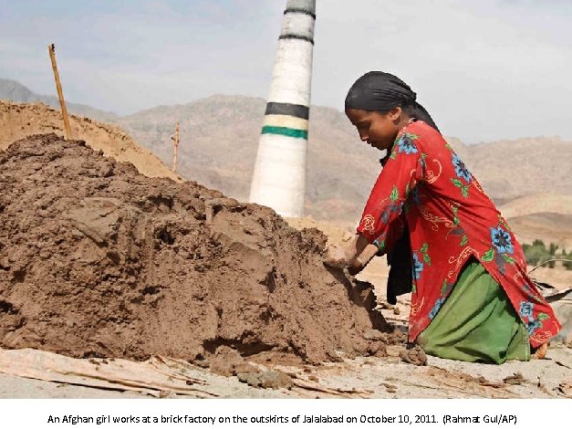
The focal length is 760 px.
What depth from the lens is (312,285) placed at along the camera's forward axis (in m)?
4.82

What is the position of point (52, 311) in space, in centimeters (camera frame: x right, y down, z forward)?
(-118, 49, 382)

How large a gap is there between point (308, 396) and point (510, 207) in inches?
1579

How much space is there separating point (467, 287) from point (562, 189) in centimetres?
6299

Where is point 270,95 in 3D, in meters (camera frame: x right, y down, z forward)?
(-0.31, -2.38, 15.11)

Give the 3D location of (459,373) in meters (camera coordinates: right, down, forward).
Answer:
(0.97, 0.89, 4.27)

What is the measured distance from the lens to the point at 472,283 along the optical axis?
457 cm

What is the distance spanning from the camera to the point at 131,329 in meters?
3.88

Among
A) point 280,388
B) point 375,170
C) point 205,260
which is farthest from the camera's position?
point 375,170

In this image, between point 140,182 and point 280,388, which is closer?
point 280,388

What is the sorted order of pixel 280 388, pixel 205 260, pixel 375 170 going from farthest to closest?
pixel 375 170 > pixel 205 260 > pixel 280 388

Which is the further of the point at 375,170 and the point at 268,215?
the point at 375,170

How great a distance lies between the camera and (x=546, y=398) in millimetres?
3998

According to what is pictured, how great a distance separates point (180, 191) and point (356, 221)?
1336 inches

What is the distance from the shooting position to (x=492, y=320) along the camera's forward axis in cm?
458

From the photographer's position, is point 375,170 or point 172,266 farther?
point 375,170

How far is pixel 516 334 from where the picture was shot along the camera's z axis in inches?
186

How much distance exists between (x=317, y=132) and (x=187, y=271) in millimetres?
67835

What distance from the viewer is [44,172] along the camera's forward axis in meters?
4.52

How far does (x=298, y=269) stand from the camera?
15.7ft

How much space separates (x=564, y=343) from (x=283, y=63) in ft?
33.3

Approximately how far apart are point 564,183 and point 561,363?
2551 inches

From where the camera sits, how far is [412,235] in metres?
4.70
